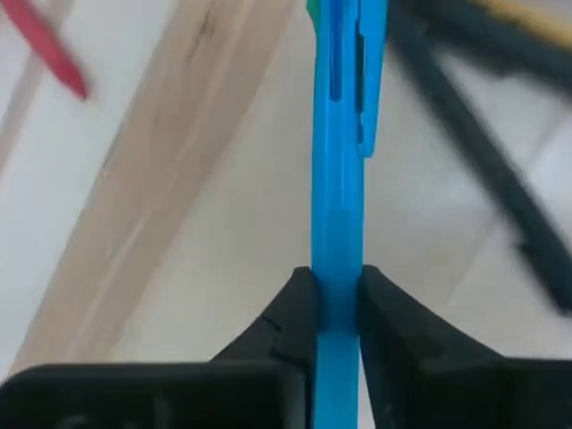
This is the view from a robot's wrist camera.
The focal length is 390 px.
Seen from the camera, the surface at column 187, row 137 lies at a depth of 14cm.
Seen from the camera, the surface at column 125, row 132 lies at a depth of 14cm.
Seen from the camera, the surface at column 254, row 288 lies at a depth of 14cm.
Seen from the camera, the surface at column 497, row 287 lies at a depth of 13cm.
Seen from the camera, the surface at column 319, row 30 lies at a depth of 9cm.
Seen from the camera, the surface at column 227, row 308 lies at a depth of 15cm.
